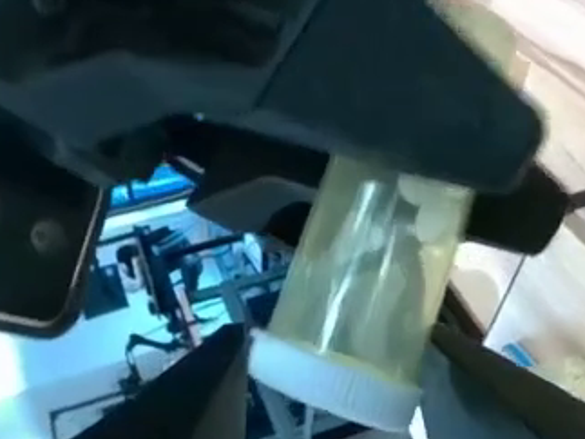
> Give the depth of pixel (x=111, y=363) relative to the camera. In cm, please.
402.5 cm
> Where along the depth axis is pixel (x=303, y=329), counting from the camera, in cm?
9.7 cm
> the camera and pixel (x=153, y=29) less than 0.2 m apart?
yes
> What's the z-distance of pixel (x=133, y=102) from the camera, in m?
0.094 m
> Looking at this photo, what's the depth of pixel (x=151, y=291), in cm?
422.9 cm
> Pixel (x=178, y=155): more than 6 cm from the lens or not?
yes
